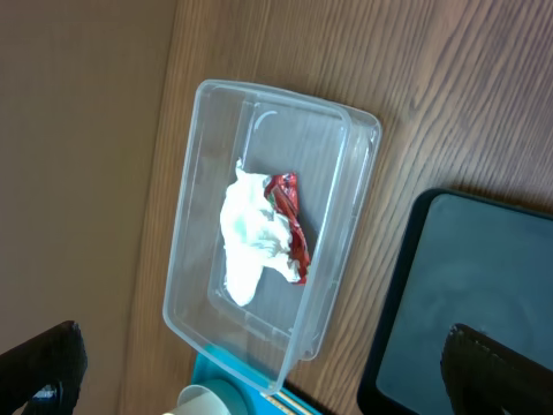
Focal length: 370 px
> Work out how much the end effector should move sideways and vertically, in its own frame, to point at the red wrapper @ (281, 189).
Right by 2.2 cm / down by 10.4 cm
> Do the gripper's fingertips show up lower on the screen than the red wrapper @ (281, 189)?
Yes
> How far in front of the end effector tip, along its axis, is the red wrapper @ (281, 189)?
36.2 cm
